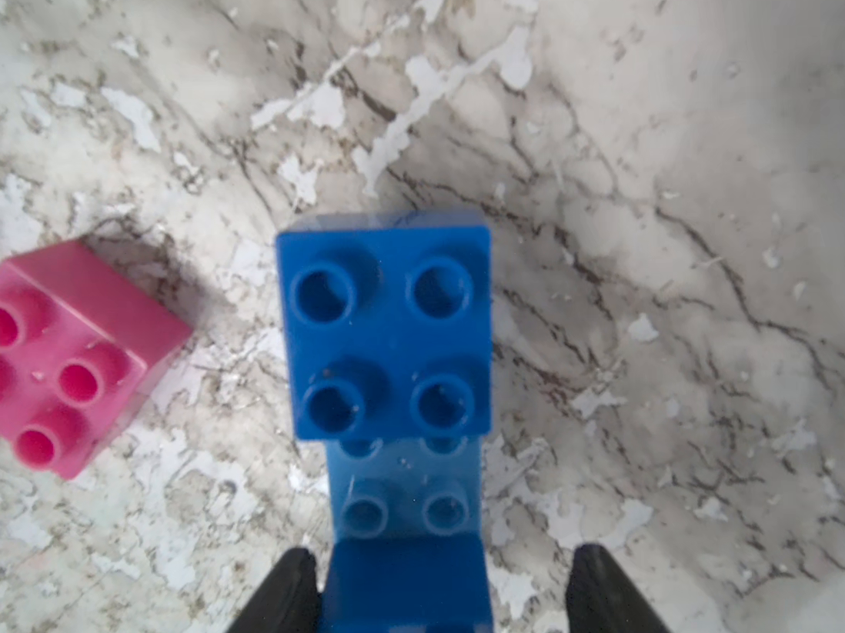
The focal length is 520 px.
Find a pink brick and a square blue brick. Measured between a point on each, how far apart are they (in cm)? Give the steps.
Pink brick: at (64, 349), depth ≈ 9.9 cm
Square blue brick: at (388, 281), depth ≈ 8.0 cm
Gap in the image plane ≈ 6.5 cm
Depth gap = 9.9 − 8.0 = 1.9 cm
Total distance = √(gap in the image plane² + depth gap²) = √(6.5² + 1.9²) = 6.8 cm
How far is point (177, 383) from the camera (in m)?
0.121
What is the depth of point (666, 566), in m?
0.135
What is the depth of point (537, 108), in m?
0.107
